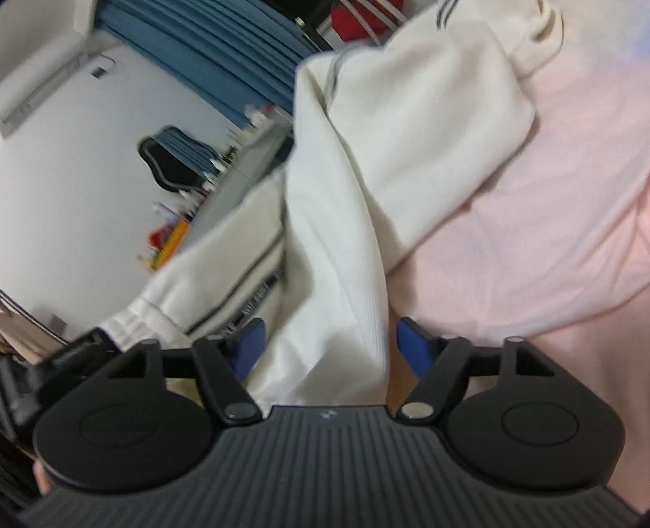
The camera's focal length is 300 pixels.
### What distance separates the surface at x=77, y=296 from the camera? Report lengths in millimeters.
1265 mm

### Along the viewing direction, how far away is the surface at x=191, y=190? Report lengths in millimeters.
1751 mm

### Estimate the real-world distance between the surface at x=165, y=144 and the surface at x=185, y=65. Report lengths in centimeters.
65 cm

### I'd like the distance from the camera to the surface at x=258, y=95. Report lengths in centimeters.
184 cm

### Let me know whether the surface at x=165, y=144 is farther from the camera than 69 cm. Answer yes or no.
yes

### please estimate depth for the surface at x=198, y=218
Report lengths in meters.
1.34 m

